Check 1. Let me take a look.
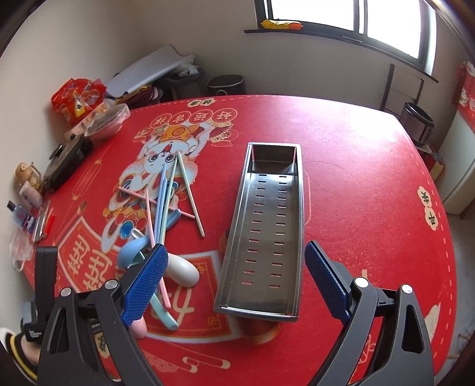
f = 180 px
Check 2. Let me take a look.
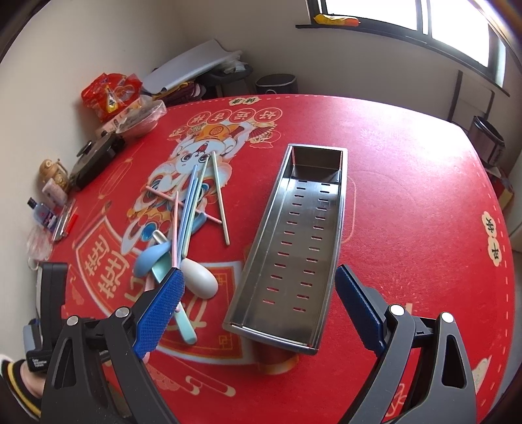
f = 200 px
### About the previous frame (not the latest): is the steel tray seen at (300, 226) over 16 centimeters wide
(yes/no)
No

